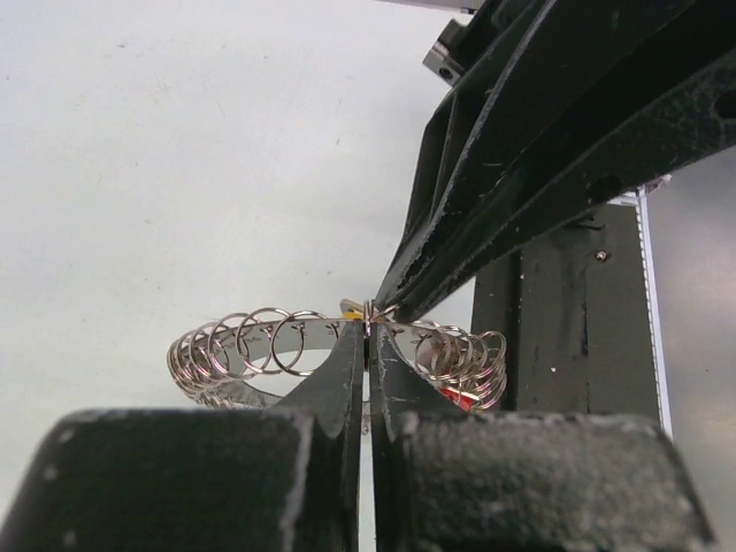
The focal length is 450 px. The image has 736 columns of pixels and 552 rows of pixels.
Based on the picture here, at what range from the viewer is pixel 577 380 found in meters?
0.37

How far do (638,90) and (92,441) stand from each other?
0.12 metres

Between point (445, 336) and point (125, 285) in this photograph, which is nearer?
point (445, 336)

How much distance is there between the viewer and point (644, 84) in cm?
9.6

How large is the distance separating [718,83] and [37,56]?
2.319 feet

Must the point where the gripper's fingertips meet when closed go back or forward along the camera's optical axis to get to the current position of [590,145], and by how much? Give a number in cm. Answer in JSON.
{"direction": "back", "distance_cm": 4.2}

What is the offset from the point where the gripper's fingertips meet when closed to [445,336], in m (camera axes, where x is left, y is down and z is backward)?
(-0.032, 0.006, -0.037)

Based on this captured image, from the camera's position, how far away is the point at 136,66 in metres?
0.55

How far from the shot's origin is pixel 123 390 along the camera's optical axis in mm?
366

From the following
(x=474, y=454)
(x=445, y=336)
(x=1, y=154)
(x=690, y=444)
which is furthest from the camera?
(x=1, y=154)

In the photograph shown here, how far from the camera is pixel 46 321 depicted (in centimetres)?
39.2

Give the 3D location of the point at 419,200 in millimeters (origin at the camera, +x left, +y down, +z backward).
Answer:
(-16, -27, -156)

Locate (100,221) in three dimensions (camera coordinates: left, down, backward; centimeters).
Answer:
(26.9, -5.8, -44.1)

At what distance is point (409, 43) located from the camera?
0.58m

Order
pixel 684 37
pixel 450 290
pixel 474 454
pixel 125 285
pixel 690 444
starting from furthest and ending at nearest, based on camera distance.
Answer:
pixel 125 285, pixel 690 444, pixel 450 290, pixel 684 37, pixel 474 454

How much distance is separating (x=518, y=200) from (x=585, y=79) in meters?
0.03

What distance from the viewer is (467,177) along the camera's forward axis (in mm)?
129

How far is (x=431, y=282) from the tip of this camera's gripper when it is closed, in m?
0.03

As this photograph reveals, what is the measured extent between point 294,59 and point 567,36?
0.53 meters

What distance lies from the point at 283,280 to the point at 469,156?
314 mm

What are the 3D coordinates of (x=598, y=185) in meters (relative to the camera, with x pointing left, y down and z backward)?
(-0.056, -0.023, -0.110)

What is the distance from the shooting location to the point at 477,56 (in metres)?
0.14

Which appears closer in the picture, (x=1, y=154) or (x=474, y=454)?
(x=474, y=454)

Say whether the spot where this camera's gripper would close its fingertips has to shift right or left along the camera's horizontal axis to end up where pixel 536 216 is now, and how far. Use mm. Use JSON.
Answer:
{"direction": "right", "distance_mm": 47}

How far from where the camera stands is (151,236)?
1.428 feet

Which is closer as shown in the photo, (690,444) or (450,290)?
(450,290)

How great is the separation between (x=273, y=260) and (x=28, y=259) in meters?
0.23
